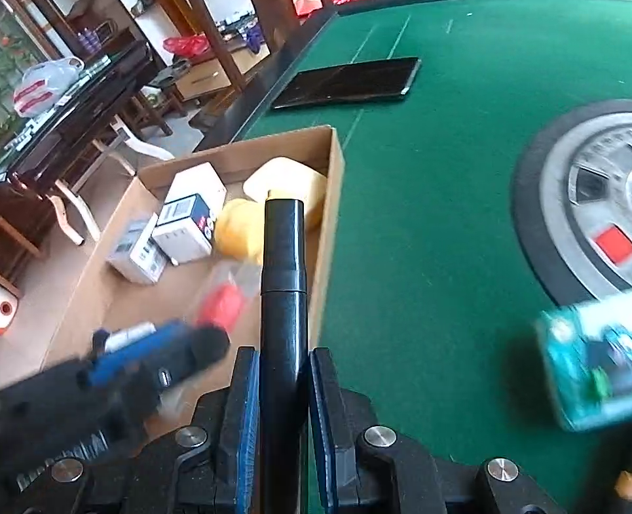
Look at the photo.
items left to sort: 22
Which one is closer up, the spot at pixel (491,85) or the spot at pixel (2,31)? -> the spot at pixel (491,85)
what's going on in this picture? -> a black gripper holds a shiny black cylinder near an open cardboard box of small items, next to a green surface with a flat black object and a round grey and black thing on it.
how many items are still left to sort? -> there are 22 items left to sort.
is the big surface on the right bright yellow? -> no, that surface is green.
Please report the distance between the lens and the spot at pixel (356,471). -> 7.2cm
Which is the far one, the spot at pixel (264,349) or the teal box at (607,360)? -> the teal box at (607,360)
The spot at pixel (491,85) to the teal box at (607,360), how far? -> 26.3cm
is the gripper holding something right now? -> yes, it's holding a shiny black cylindrical object upright between its jaws.
